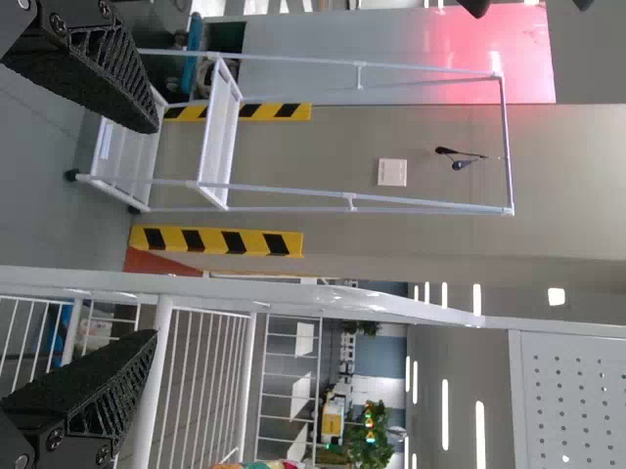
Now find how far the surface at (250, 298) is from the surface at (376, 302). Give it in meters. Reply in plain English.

A straight line from the surface at (376, 302) to the surface at (250, 298) would be 0.09 meters long.

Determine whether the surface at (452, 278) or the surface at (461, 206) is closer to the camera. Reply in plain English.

In this photo, of the surface at (452, 278) and the surface at (461, 206), the one closer to the camera is the surface at (461, 206).

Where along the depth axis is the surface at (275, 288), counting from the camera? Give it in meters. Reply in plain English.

The range from the camera to the surface at (275, 288) is 0.29 meters.

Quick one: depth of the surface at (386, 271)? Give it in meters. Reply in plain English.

From the viewpoint of this photo, the surface at (386, 271) is 1.92 meters away.

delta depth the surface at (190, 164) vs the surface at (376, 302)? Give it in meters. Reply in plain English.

The depth offset of the surface at (190, 164) relative to the surface at (376, 302) is 1.50 meters.

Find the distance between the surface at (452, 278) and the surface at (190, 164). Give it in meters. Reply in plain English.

The segment joining the surface at (452, 278) and the surface at (190, 164) has a length of 1.44 meters.

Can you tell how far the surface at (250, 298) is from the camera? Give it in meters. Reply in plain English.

The distance from the camera to the surface at (250, 298) comes out to 0.29 meters.

